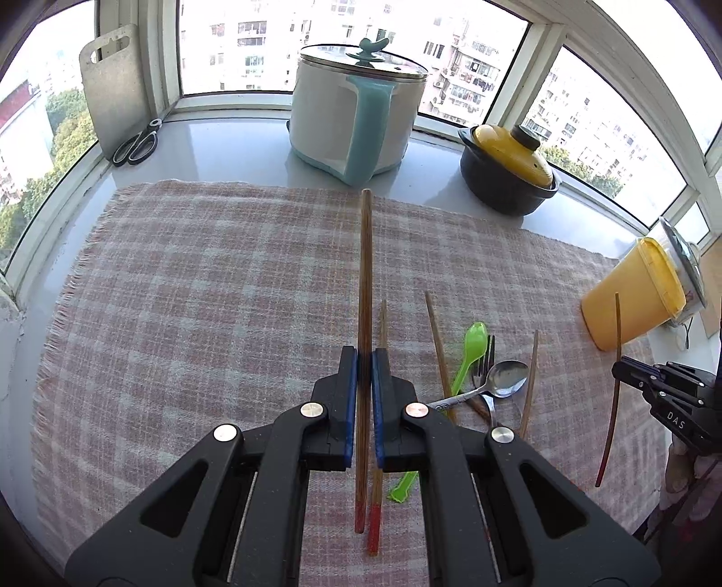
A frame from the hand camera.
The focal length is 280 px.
Q: Find the distance between the checked cloth seen at column 203, row 316 and the surface at column 388, row 132. A rough figure will do.
A: 28 cm.
Q: distance from camera to the checked cloth seen at column 203, row 316? A rough figure will do.
A: 21 cm.
Q: how about the surface at column 542, row 235, is it farther than 20 cm from the camera
True or false?
A: True.
Q: What depth does the camera see the surface at column 541, row 223 at? A rough figure will do.
A: 40 cm.
Q: Which is nearer to us in this shot, the surface at column 147, row 286 or the surface at column 317, row 118?
A: The surface at column 147, row 286.
Q: Which is at a greater distance from the camera, the surface at column 388, row 132 or the surface at column 463, row 121?
A: The surface at column 463, row 121.
Q: how far away is the surface at column 252, row 326 from the camera in this shot
A rough figure will do.
A: 22 cm.
